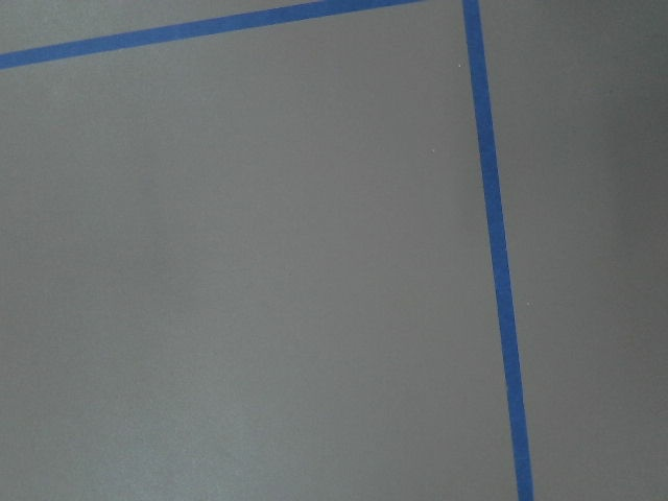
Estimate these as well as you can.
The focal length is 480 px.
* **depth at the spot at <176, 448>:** 33.5 cm
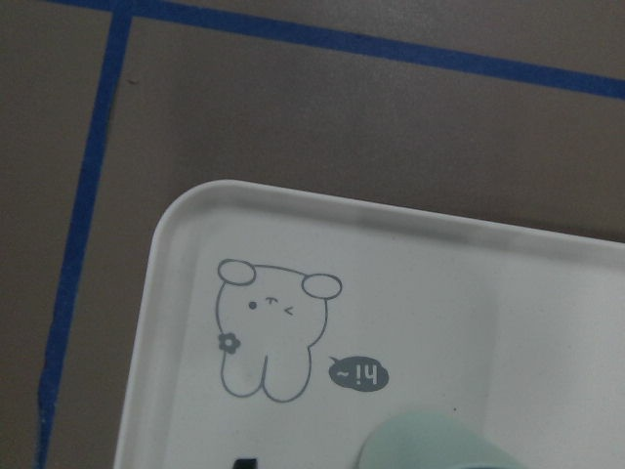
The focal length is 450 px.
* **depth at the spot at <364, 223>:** 21.9 cm
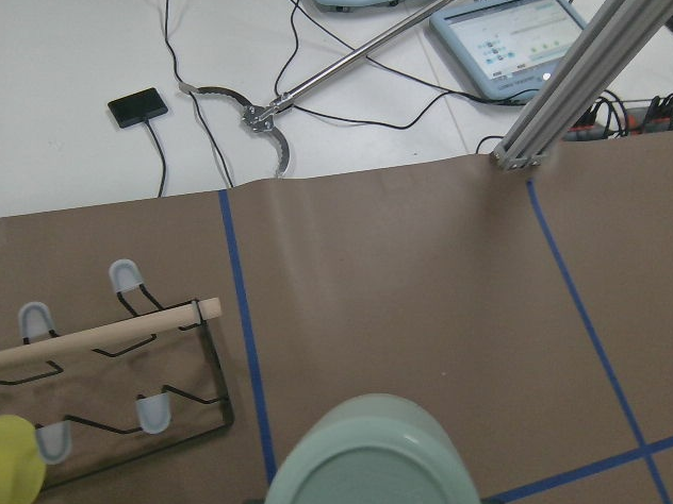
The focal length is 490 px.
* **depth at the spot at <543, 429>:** 53.4 cm
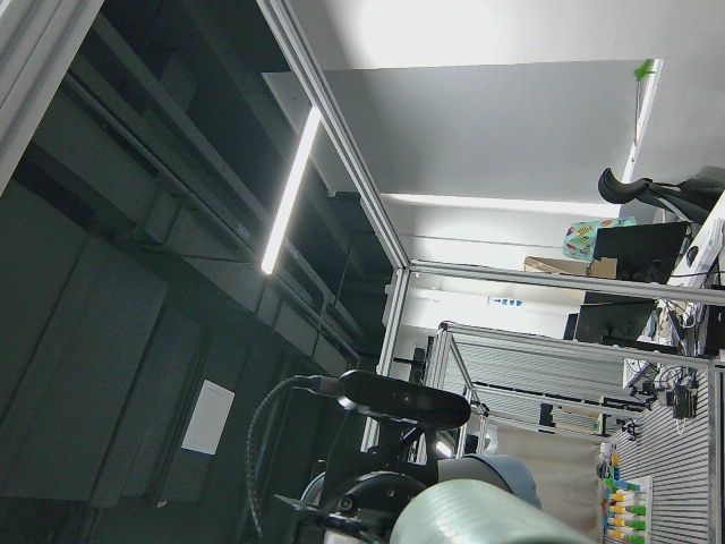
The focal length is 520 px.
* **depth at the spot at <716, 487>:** 159.5 cm
